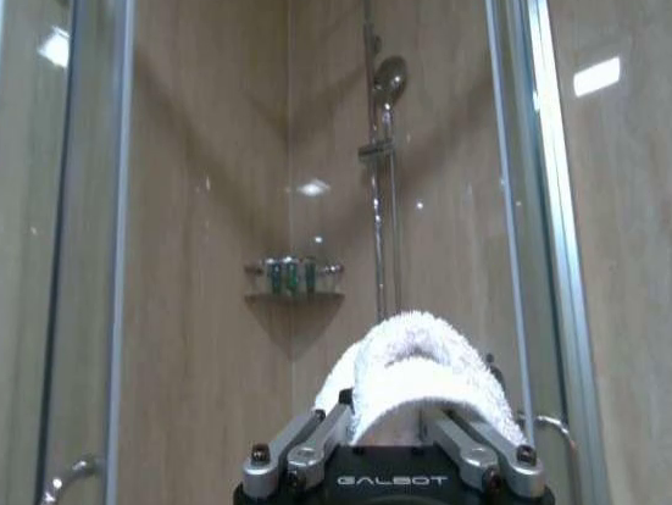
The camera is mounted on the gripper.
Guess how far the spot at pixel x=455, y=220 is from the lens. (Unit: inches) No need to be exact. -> 40
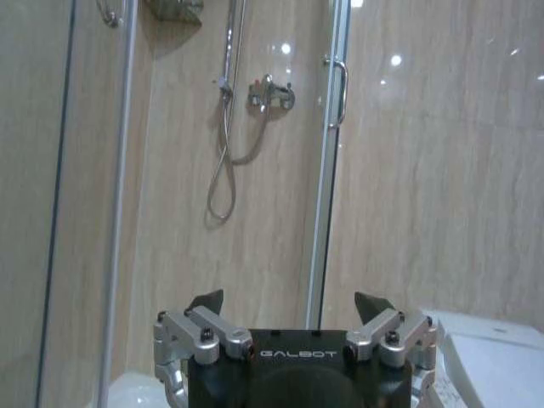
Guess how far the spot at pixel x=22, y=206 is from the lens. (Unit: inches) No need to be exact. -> 25
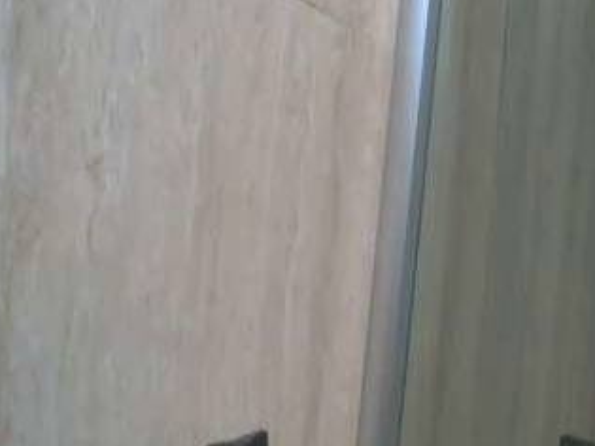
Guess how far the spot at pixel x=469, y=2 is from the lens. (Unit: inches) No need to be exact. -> 28
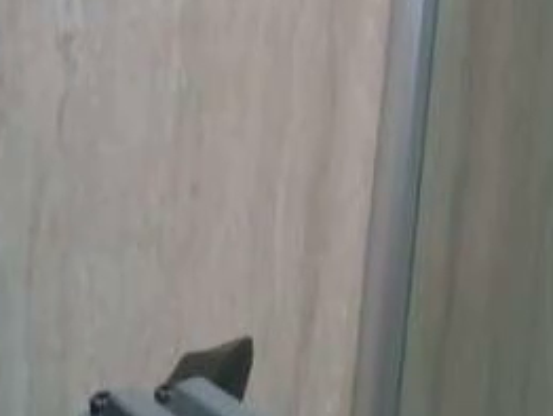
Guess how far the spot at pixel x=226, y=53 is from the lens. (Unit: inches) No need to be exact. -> 24
